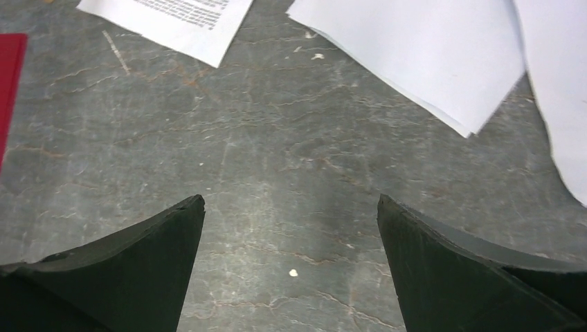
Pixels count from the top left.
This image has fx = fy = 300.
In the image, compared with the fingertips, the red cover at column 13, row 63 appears higher.
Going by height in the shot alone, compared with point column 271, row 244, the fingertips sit higher.
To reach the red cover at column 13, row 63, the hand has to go left.
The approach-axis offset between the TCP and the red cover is 9.7in.
